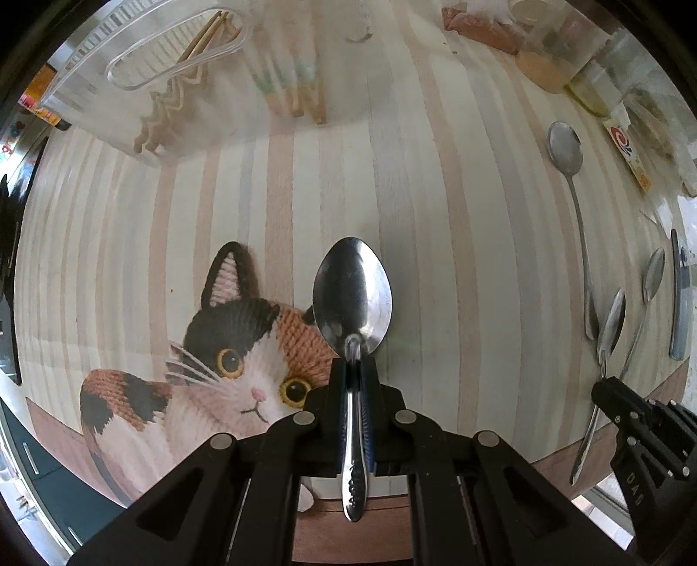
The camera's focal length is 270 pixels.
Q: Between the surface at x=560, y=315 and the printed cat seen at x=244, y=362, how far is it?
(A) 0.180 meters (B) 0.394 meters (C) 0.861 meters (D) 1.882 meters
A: A
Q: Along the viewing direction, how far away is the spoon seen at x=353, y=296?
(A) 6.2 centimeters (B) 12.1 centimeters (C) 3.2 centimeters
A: B
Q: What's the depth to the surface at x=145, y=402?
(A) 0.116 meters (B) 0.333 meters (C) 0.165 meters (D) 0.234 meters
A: A
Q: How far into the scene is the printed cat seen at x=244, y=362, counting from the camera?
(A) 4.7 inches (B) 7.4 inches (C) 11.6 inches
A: A
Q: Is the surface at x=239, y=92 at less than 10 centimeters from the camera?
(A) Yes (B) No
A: B
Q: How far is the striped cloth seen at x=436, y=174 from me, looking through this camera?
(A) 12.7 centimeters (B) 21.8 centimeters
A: A
